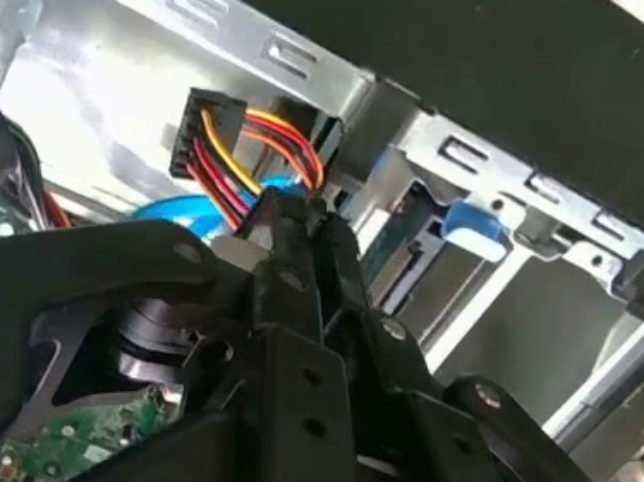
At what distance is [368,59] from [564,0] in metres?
0.04

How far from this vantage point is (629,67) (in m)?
0.15

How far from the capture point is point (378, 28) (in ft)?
0.47

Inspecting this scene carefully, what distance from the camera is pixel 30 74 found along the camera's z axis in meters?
0.30

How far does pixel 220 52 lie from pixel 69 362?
78 millimetres

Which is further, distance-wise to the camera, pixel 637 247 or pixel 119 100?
pixel 119 100

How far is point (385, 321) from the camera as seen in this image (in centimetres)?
13.0

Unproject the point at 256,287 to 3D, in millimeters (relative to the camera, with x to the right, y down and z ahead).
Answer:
(-11, 8, 112)

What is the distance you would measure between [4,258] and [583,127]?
0.412ft

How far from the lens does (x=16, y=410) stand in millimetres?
67

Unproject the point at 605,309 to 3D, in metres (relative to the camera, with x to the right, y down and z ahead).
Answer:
(0.088, 0.022, 0.222)

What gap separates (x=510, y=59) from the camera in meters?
0.15

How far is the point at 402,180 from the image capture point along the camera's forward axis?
0.633 ft

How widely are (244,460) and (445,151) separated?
0.10 metres

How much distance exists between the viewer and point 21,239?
9.1 cm

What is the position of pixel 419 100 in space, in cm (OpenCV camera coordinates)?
(2.1, -3.0, 15.1)

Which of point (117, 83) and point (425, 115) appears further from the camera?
point (117, 83)

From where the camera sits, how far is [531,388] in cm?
24.0

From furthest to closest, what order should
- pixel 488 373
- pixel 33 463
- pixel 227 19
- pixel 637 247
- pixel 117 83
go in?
pixel 33 463 > pixel 117 83 > pixel 488 373 > pixel 637 247 > pixel 227 19

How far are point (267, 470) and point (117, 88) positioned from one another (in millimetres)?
272

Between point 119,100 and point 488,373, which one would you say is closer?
point 488,373

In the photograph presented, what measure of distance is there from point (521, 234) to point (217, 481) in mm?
140

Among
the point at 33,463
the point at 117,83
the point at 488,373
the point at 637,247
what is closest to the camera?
the point at 637,247
